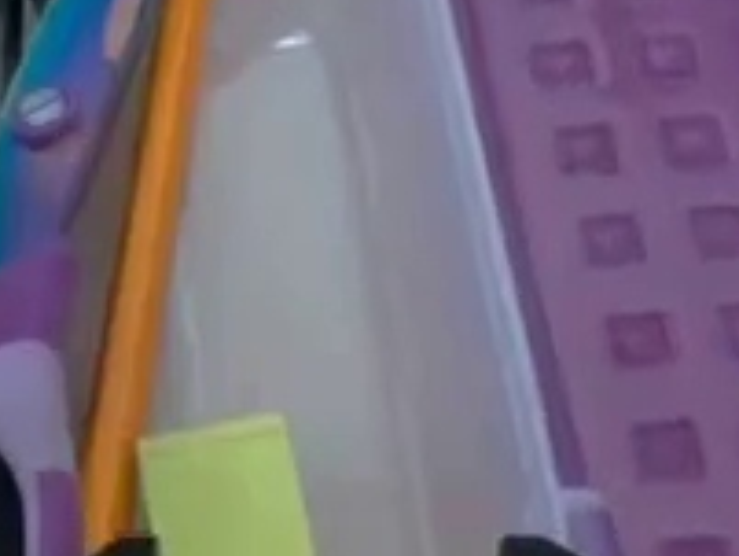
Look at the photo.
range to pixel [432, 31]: 0.163 meters
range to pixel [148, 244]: 0.169 meters
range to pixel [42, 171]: 0.160 meters
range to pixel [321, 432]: 0.166 meters
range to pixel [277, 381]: 0.169 meters
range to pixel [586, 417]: 0.173 meters
